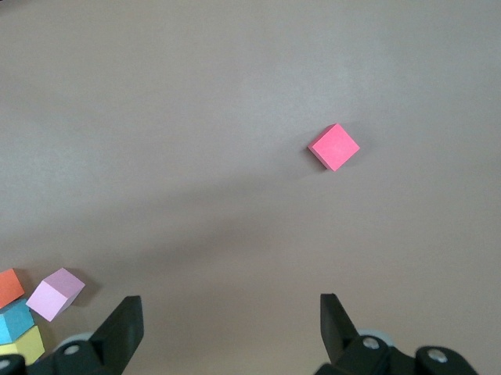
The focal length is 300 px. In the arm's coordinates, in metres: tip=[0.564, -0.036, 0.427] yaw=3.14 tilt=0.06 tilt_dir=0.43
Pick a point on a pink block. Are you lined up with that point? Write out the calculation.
Pink block: pixel (333, 146)
Spot straight below the gripper: (256, 188)
Offset right in the picture ≈ 0.135 m
Offset up in the picture ≈ 0.079 m
Picture right, in the arm's axes = (cos(yaw), sin(yaw)) = (cos(3.14), sin(3.14)) = (-1.000, 0.002)
Picture up, in the arm's axes = (-sin(yaw), cos(yaw)) = (-0.002, -1.000)
Move = offset right × picture right + offset up × picture up = 0.135 × (-1.000, 0.002) + 0.079 × (-0.002, -1.000) = (-0.135, -0.079) m
Target = tip + move = (0.564, -0.036) + (-0.135, -0.079) = (0.429, -0.115) m
Distance to move = √((-0.135)² + (-0.079)²) = 0.156 m
Lined up (within 0.02 m)? 0.156 ≥ 0.02, so no
